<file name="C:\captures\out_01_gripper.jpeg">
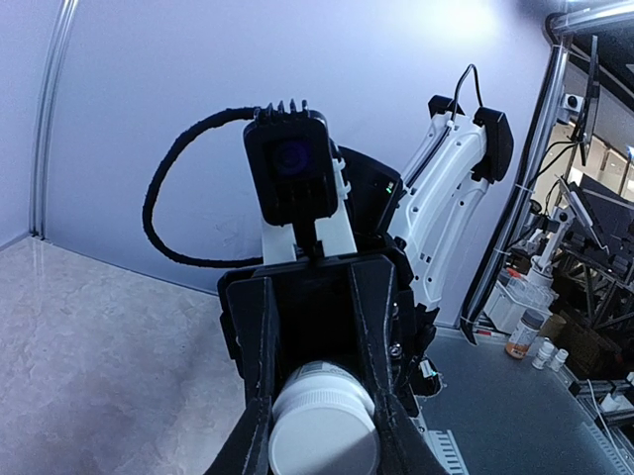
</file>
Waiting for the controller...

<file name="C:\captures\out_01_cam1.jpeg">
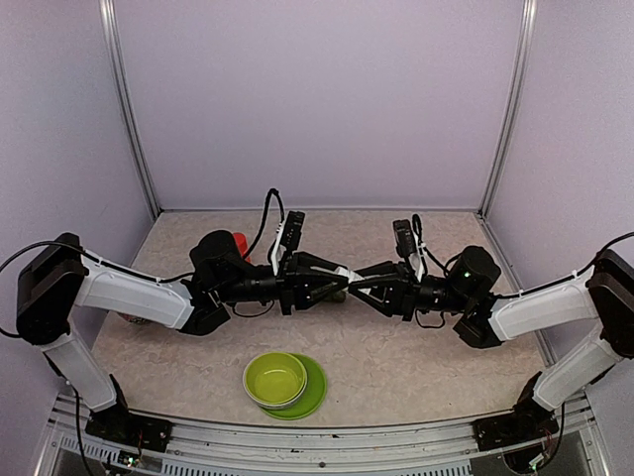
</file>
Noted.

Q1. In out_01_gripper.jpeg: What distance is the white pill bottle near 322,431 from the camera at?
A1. Approximately 7.1 cm.

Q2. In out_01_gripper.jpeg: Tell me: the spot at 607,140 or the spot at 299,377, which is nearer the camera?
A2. The spot at 299,377.

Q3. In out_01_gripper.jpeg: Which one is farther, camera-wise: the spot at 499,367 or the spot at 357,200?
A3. The spot at 499,367.

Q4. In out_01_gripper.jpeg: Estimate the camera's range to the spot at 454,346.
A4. Approximately 67.2 cm.

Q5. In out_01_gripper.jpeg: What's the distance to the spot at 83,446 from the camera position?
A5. Approximately 25.7 cm.

